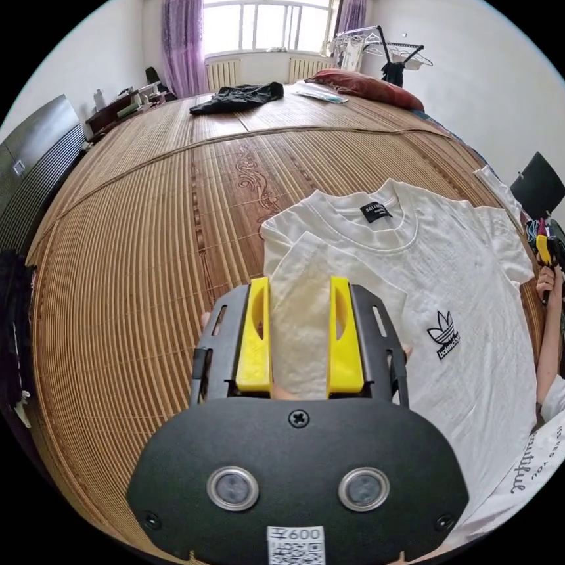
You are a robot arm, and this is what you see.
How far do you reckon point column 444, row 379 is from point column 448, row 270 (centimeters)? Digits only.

22.1

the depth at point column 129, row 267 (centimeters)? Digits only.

26.7

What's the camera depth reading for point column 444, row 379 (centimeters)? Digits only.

19.5

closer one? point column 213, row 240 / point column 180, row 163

point column 213, row 240

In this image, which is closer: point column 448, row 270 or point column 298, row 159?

point column 448, row 270

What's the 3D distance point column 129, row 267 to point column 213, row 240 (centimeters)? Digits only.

16.6

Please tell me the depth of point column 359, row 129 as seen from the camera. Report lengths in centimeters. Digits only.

51.7

